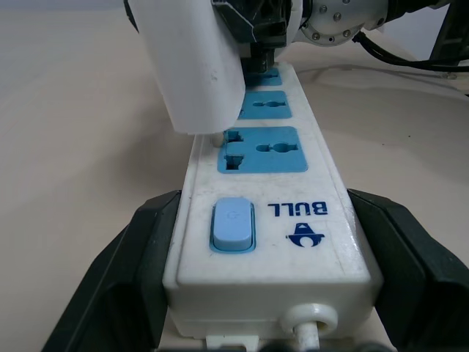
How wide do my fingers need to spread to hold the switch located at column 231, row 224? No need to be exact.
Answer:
12 mm
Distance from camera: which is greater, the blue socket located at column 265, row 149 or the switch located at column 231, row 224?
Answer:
the blue socket
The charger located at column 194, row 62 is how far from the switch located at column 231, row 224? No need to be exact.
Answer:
47 mm
